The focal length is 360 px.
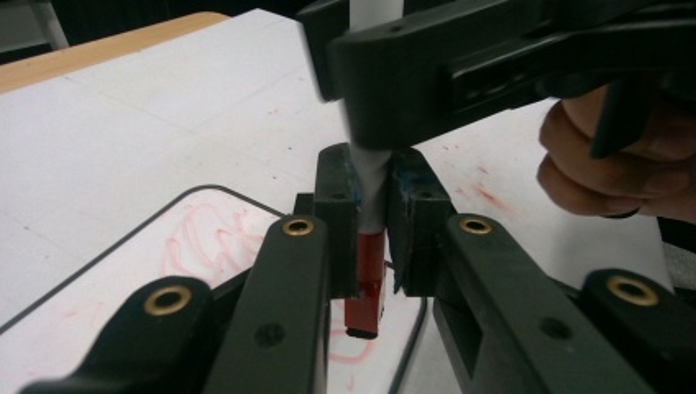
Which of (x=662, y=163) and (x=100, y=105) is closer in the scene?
(x=662, y=163)

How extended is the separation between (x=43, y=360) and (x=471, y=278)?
17.8cm

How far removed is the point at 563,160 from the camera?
13.2cm

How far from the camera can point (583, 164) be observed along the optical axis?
0.127 m

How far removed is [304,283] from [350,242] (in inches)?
0.91

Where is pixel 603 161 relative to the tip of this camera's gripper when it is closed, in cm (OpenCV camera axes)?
(8.4, -0.8, 1.6)

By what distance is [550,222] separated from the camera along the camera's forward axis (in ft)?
0.820

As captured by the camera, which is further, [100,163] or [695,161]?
[100,163]

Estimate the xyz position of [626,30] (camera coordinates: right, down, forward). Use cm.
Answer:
(6.2, -3.7, 7.9)

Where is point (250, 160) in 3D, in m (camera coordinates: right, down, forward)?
(-0.072, -0.028, 0.263)

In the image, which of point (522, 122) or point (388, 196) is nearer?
point (388, 196)

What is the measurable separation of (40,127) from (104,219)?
0.122 metres

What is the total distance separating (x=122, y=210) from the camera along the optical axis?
0.214 metres

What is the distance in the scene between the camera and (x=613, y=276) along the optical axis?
2.44 inches

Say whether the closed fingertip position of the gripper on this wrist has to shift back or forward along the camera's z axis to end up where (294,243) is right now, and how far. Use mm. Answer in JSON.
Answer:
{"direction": "back", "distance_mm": 37}

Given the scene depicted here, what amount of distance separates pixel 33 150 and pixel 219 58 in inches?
7.87

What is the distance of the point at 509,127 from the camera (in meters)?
0.347

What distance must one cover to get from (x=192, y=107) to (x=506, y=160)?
0.896 ft

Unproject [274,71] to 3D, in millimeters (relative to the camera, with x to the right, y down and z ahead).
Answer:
(-78, -134, 379)

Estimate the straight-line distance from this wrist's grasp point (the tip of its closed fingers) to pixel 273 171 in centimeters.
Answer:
16.0

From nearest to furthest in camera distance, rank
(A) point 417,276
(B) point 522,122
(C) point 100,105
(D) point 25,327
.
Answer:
1. (A) point 417,276
2. (D) point 25,327
3. (C) point 100,105
4. (B) point 522,122

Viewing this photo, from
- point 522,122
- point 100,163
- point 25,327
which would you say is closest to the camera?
point 25,327

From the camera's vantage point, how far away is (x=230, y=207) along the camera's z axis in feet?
0.726

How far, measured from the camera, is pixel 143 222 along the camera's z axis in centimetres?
20.6

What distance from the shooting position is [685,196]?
13.0 centimetres

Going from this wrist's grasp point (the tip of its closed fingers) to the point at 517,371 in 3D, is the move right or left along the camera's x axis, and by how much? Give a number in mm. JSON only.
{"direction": "right", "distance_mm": 18}

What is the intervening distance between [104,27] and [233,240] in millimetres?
1645
